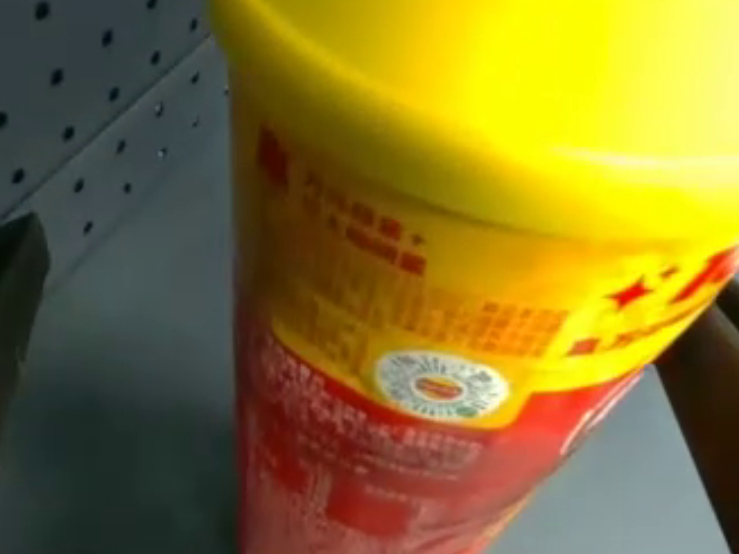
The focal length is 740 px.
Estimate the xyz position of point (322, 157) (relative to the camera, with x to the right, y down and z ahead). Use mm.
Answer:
(-4, -11, 67)

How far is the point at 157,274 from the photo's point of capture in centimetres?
29.6

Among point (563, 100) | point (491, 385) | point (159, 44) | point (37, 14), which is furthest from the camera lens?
point (159, 44)

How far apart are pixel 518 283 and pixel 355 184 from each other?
0.018 meters

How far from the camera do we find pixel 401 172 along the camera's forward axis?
0.199 feet

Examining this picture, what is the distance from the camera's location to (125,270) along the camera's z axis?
294mm

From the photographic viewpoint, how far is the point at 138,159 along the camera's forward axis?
0.998 feet

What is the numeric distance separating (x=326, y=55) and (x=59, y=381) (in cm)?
23.4

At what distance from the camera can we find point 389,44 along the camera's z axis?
6.1cm

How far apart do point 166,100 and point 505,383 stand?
25.9 cm

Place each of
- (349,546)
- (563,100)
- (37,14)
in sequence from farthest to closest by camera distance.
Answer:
(37,14), (349,546), (563,100)

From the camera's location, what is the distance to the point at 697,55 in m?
0.067

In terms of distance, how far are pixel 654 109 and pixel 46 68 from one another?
22.1 cm

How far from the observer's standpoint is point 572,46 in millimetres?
64

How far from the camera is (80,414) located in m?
0.253

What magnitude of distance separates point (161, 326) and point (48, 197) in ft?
0.212

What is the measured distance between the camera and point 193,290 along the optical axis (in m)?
0.294

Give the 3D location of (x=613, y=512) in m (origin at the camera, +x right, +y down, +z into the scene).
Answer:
(0.081, 0.080, 0.261)

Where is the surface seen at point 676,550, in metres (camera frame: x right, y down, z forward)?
(0.100, 0.090, 0.255)

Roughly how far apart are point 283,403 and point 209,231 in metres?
0.218

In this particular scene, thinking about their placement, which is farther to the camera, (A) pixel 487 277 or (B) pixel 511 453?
(B) pixel 511 453

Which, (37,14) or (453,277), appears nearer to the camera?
(453,277)
